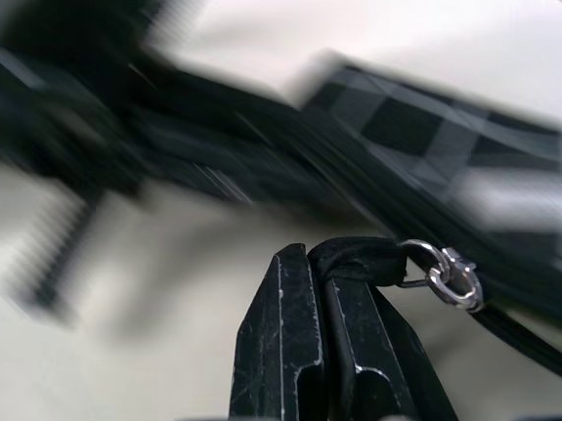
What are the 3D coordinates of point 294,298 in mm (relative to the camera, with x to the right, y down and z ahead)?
(2, 16, 69)

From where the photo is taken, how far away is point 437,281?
82 millimetres

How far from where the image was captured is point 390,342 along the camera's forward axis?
0.207 feet

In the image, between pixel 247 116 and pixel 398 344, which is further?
pixel 247 116

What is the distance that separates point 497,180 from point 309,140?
46mm

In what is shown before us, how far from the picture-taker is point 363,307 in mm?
68

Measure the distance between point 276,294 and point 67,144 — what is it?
69 millimetres

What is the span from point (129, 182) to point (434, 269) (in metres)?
0.081

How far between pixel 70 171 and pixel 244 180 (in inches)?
1.85

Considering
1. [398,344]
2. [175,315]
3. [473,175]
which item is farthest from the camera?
[175,315]

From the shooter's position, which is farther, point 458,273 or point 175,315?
point 175,315

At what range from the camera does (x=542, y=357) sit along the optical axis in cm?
7.7

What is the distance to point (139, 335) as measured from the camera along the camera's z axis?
13.0cm

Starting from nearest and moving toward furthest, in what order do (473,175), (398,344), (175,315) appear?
(398,344), (473,175), (175,315)

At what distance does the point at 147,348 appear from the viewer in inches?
5.06

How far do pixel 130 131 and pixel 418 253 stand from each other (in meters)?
0.078

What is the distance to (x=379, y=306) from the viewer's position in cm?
7.0

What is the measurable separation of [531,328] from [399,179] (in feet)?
0.132

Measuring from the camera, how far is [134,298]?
0.136 meters

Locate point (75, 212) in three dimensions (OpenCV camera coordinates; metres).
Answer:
(-0.055, 0.001, 0.103)

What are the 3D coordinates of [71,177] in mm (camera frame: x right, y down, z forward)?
(-57, -9, 103)

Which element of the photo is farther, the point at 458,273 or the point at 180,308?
the point at 180,308

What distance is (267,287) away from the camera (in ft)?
0.246
